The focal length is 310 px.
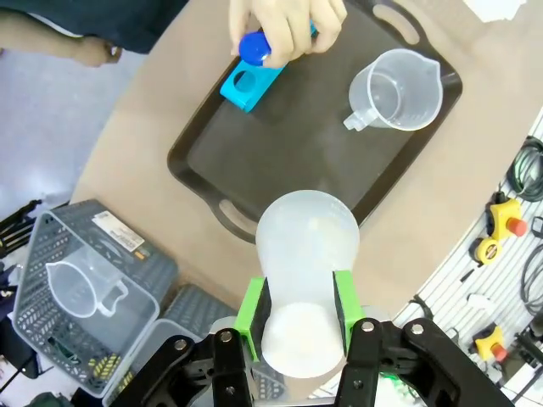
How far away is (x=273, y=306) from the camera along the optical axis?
140mm

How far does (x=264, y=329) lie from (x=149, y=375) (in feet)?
0.176

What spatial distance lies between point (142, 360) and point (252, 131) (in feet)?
1.658

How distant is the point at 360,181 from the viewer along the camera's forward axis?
44.9 cm

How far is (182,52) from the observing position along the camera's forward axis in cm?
40.8

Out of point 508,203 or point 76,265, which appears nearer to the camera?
point 76,265

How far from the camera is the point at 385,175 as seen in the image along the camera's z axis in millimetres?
439

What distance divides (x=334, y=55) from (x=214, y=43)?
0.582ft

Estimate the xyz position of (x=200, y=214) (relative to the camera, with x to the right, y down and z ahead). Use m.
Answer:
(-0.113, 0.010, 0.473)

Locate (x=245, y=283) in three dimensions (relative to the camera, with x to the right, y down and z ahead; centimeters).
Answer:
(-4.5, 12.5, 50.1)

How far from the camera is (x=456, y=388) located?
6.8 cm

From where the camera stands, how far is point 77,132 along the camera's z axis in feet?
4.368

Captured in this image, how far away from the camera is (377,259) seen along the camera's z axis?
487mm

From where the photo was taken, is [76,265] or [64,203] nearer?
[76,265]

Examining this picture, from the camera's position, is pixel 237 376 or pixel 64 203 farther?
pixel 64 203

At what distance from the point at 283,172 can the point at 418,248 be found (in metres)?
0.262

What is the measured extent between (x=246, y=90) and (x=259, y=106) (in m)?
0.058

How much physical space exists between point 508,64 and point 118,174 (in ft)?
2.324

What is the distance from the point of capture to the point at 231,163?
447 millimetres

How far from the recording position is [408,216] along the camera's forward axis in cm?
46.7

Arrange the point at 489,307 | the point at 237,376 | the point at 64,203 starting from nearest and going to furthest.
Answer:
the point at 237,376 < the point at 489,307 < the point at 64,203

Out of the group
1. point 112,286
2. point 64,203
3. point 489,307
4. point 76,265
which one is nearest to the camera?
point 76,265

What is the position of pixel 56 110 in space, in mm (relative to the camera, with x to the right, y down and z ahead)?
(-1153, -521, 1297)
